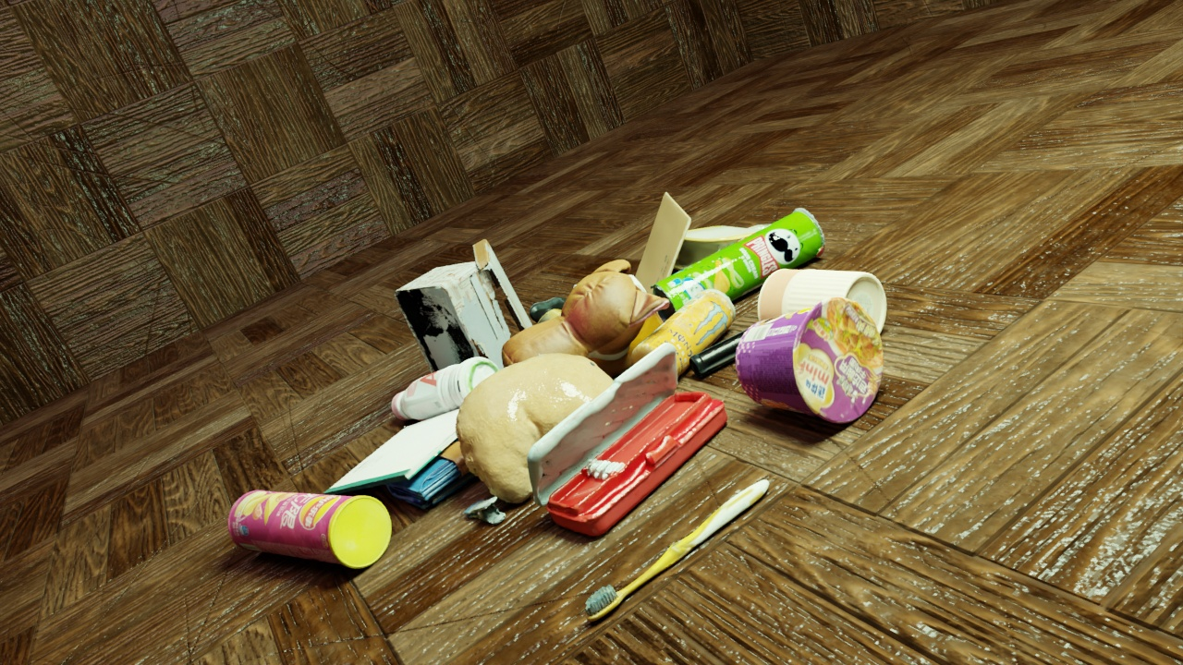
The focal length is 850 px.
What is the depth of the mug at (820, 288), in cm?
90.5
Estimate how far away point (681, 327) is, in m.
0.97
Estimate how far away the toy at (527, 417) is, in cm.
88.7
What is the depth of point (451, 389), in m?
1.08
